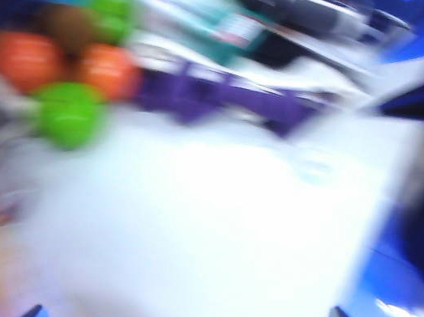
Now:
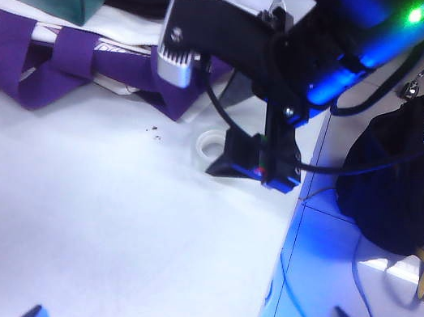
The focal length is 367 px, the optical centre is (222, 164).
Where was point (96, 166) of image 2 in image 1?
[223, 169]
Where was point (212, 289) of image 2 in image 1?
[309, 268]
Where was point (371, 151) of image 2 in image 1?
out of view
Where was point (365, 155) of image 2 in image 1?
out of view
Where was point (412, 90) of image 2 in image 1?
out of view
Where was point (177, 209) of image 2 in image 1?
[283, 206]
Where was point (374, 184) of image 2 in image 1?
out of view
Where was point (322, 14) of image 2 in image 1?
moved
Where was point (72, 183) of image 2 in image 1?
[207, 179]
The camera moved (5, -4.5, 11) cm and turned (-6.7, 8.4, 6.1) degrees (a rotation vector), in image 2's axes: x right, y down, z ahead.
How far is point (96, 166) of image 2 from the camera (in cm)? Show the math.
Same point in image 1: (223, 169)
Lens distortion: small
Corrected for the turn = (223, 169) rotated by (6.7, -8.4, -6.1) degrees = (167, 129)
Parallax in x = 167 - 96 = 71 px
Pixels from centre = 167 - 222 = -55 px
Depth = (focal length * move right - pixels from centre * move ahead) / parallax = (367 * 5 - (-55) * 11) / 71 = (1835 - (-605)) / 71 = 2440 / 71 = 34.4 cm
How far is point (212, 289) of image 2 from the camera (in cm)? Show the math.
Same point in image 1: (309, 268)
Lens distortion: small
Corrected for the turn = (309, 268) rotated by (6.7, -8.4, -6.1) degrees = (260, 214)
Parallax in y = 214 - 289 = -75 px
Pixels from centre = 214 - 164 = 50 px
Depth = (focal length * move down - pixels from centre * move ahead) / parallax = (367 * (-4.5) - 50 * 11) / (-75) = (-1651.5 - 550) / (-75) = -2201.5 / (-75) = 29.4 cm
